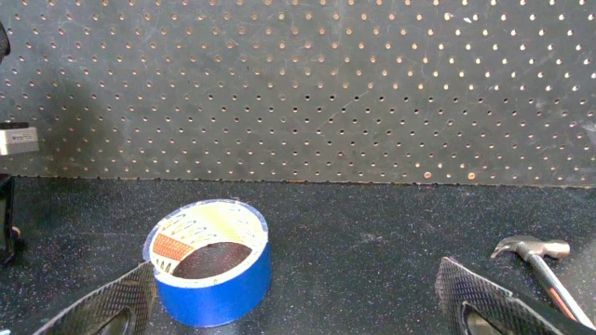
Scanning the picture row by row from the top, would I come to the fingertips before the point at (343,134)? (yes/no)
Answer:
no
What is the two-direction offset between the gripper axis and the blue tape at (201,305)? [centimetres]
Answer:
6.6 centimetres left; 10.6 centimetres down
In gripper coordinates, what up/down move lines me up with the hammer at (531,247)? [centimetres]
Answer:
10.8 centimetres down
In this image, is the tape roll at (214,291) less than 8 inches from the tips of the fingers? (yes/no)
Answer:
yes
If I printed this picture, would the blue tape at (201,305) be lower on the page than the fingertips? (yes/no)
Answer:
yes
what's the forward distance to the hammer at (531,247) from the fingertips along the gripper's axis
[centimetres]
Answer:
12.8 centimetres
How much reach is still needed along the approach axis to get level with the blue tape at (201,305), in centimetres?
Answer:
6.5 centimetres
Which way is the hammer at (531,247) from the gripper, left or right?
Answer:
right
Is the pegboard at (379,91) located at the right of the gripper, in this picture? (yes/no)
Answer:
yes
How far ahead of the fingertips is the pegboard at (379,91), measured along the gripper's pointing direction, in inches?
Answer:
9.6 inches
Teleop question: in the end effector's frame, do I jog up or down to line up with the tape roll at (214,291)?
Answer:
down
